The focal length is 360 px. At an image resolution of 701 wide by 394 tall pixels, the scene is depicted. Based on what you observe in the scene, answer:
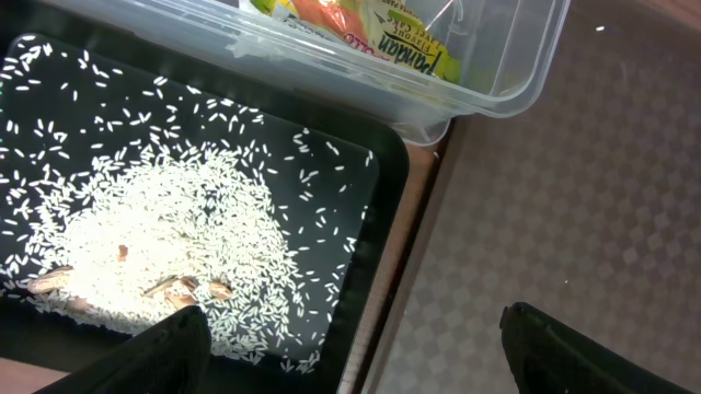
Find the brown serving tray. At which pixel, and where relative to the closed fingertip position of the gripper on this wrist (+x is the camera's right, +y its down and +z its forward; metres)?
(548, 197), offset (0.149, -0.034, 0.174)

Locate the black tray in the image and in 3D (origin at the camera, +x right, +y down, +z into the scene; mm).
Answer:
(377, 187), at (17, -7, 251)

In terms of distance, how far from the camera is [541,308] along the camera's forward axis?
0.884ft

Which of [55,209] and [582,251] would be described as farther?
[582,251]

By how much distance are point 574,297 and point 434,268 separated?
11.6 cm

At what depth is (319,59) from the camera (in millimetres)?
160

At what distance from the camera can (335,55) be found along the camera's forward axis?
150 millimetres

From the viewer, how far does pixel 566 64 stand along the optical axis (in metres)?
0.270

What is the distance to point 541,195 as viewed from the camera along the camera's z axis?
269mm

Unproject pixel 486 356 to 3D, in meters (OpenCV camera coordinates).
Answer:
(0.099, 0.118, 0.264)

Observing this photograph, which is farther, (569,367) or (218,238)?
(218,238)

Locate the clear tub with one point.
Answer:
[515,66]

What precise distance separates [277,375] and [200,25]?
0.720 feet

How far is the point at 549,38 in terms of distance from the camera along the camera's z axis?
6.20 inches

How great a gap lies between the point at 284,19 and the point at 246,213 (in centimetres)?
12.3

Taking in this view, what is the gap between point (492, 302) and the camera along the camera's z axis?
26.4 cm

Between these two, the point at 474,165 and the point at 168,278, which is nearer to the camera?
the point at 168,278

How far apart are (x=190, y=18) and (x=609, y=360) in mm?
190

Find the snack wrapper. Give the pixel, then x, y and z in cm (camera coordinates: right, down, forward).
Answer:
[405, 39], at (3.4, -10.2, 22.8)

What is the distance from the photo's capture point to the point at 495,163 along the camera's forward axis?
0.865ft

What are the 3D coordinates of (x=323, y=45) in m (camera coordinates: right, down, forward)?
(-0.013, -0.064, 0.149)
